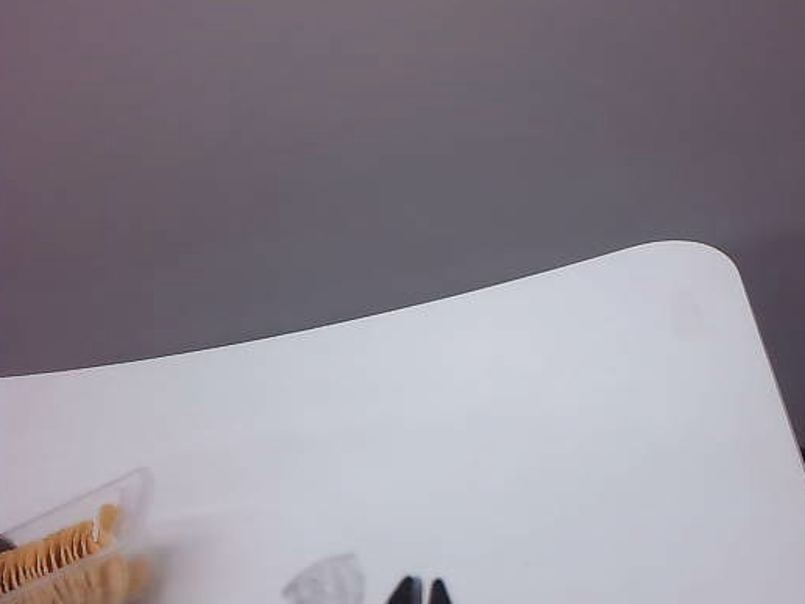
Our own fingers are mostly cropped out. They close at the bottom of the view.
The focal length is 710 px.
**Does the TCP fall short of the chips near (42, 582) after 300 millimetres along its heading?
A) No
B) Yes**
A

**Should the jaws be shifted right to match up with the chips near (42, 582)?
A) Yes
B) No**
B

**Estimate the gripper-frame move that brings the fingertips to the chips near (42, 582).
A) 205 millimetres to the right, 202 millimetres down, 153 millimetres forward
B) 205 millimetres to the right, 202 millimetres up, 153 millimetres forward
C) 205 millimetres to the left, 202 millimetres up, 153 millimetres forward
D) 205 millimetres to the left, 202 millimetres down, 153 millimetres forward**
D

